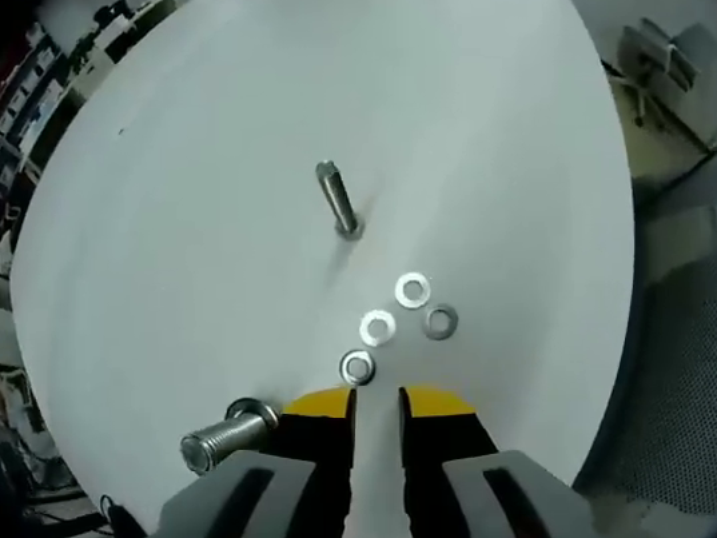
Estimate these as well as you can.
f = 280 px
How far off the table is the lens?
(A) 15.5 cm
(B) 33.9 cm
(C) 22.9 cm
(A)
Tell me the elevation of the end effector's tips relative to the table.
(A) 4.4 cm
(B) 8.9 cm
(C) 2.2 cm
(C)
